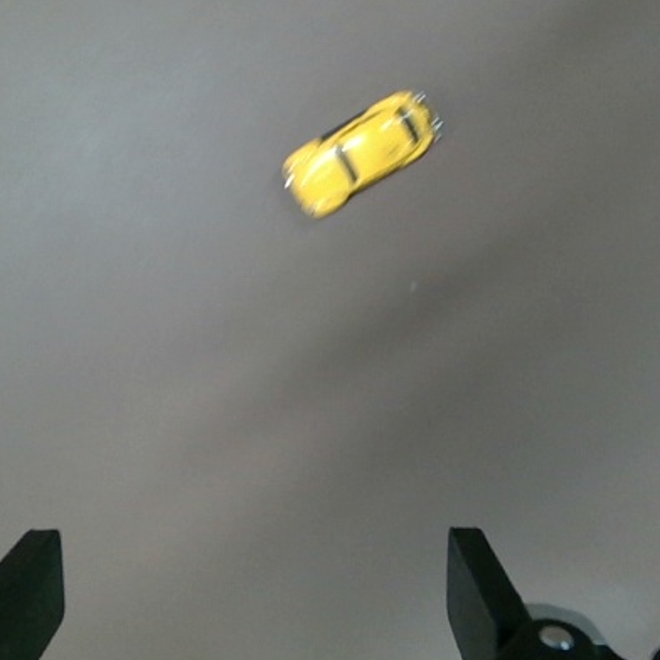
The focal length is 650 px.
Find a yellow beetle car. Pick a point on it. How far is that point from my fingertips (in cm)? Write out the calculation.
Where the fingertips would meet: pixel (257, 540), depth ≈ 16.4 cm
Yellow beetle car: pixel (396, 130), depth ≈ 46.0 cm
Forward = object depth - fingertip depth = 46.0 - 16.4 = 29.6 cm
Right of the fingertips ≈ 8.0 cm
Down from the fingertips ≈ -17.7 cm
Distance = √(forward² + right² + down²) = √(29.6² + 8.0² + (-17.7)²) = 35.4 cm
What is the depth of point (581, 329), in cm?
50.6
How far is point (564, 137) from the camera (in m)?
0.48
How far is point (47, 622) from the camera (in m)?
0.14
